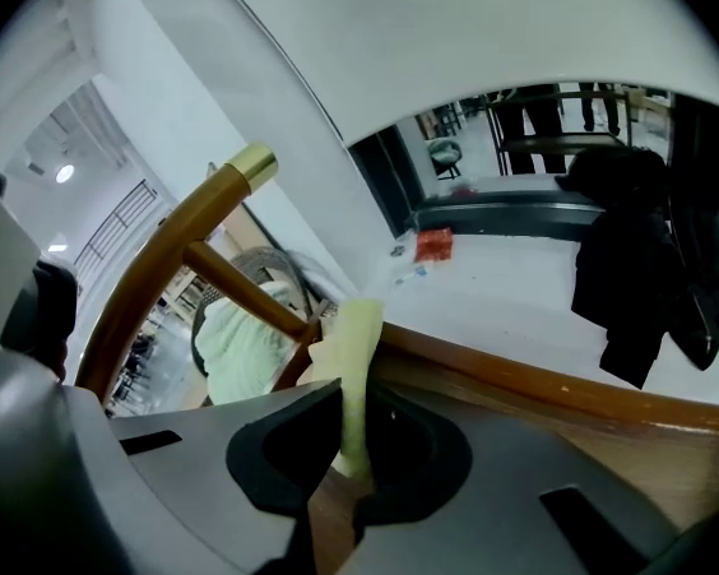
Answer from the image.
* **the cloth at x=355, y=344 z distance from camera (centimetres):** 10
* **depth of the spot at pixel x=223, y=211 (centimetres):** 10
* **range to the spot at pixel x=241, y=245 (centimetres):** 113
